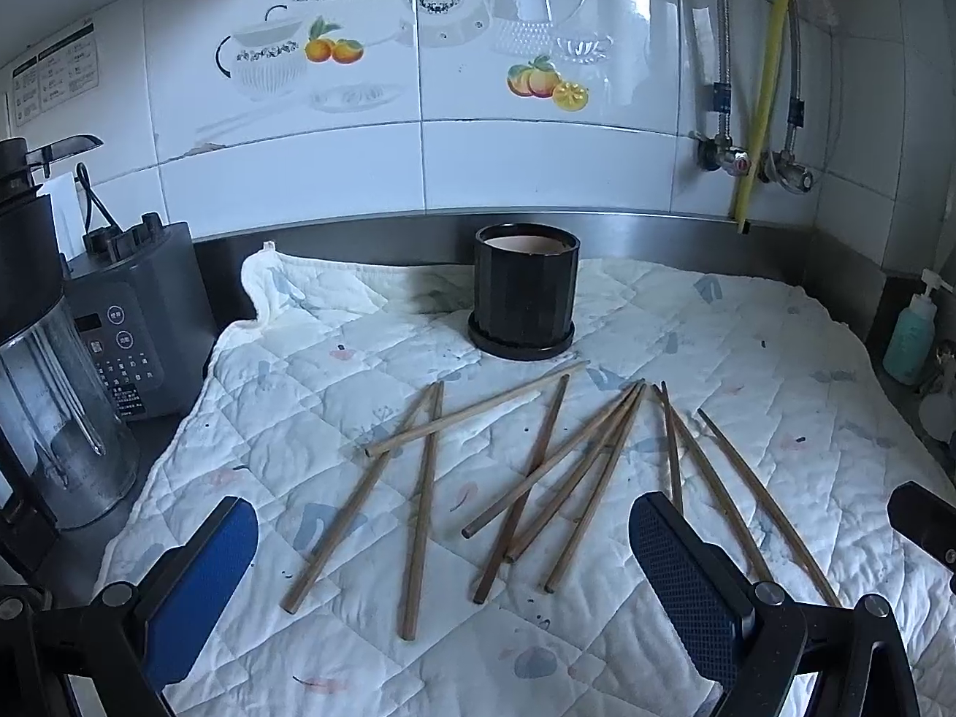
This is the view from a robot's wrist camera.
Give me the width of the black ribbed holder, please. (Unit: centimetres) 10.0 centimetres
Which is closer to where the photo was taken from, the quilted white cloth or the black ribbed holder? the quilted white cloth
